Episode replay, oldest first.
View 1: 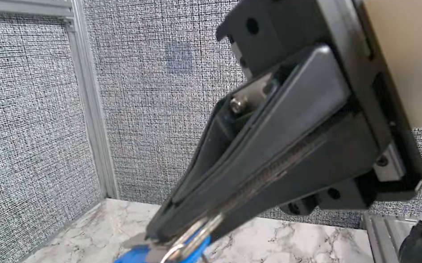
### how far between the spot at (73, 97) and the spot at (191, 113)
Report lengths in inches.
From the spot at (73, 97) to the spot at (191, 113) it is 12.7in.

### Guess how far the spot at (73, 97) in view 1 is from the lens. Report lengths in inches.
Seen from the camera, the spot at (73, 97) in view 1 lies at a depth of 32.7in.

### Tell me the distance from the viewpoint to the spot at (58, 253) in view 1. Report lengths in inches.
From the lens, the spot at (58, 253) in view 1 is about 24.5in away.

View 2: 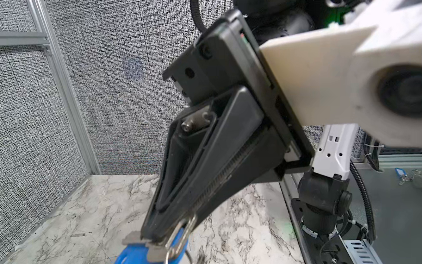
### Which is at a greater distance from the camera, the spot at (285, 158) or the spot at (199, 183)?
Out of the spot at (285, 158) and the spot at (199, 183), the one further from the camera is the spot at (285, 158).

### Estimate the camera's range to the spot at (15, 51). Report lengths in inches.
As far as I can tell, the spot at (15, 51) is 23.0in from the camera.

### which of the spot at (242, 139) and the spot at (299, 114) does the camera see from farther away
Looking at the spot at (242, 139) and the spot at (299, 114), the one further back is the spot at (299, 114).

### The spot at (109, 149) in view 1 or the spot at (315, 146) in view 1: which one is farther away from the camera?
Between the spot at (109, 149) in view 1 and the spot at (315, 146) in view 1, the one lying at greater depth is the spot at (109, 149) in view 1.

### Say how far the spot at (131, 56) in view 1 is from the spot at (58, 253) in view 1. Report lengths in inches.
The real-world distance between the spot at (131, 56) in view 1 and the spot at (58, 253) in view 1 is approximately 19.0in.

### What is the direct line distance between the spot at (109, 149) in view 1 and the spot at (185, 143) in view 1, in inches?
The direct distance between the spot at (109, 149) in view 1 and the spot at (185, 143) in view 1 works out to 9.9in.

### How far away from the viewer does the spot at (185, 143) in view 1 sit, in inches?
The spot at (185, 143) in view 1 lies at roughly 32.3in from the camera.

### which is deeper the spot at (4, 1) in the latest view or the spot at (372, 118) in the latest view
Of the spot at (4, 1) in the latest view and the spot at (372, 118) in the latest view, the camera is farther from the spot at (4, 1) in the latest view.

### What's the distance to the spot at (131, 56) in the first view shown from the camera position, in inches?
Looking through the camera, the spot at (131, 56) in the first view shown is about 32.0in away.

